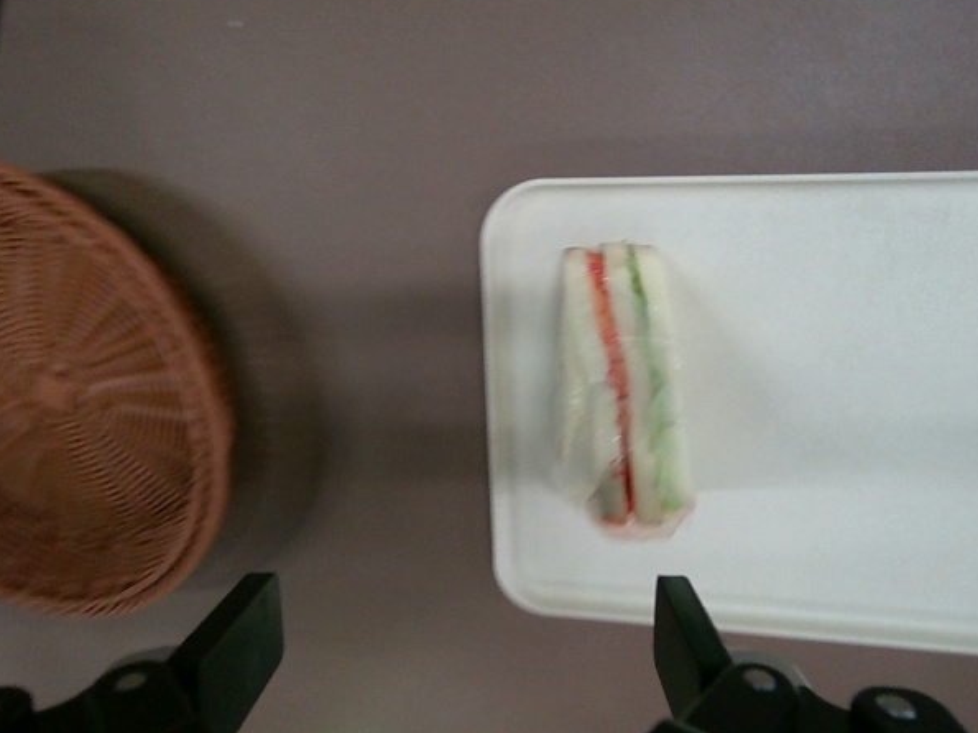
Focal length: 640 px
[request] Would lining up on the single sandwich located at <623, 390> mean heading right?
[reply] Yes.
[request] Up or down relative to the camera picture to get the arm pointing at the tray located at <845, 388>?
[reply] Up.
[request] How far must the fingertips go to be at the basket located at <89, 419>?
[reply] 0.373 metres.
